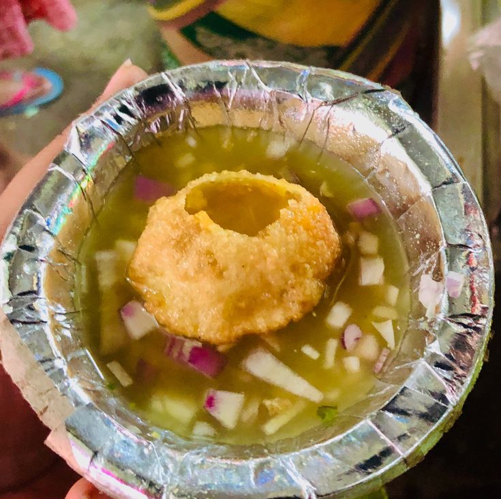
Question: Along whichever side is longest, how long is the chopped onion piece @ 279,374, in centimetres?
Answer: 1.9 centimeters

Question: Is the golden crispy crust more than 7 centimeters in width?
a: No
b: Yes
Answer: a: No

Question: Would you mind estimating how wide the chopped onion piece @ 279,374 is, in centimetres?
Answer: 0.5 centimeters

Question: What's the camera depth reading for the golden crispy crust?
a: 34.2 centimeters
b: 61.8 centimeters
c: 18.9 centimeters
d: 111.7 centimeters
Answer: c: 18.9 centimeters

